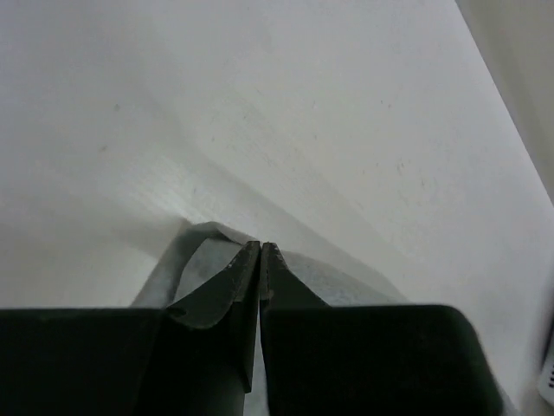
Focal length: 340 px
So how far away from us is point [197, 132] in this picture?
216 mm
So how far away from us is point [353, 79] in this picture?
291 mm
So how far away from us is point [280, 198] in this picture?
254 mm
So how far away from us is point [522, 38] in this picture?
399 mm
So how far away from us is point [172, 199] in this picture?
210 mm
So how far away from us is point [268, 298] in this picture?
84 mm
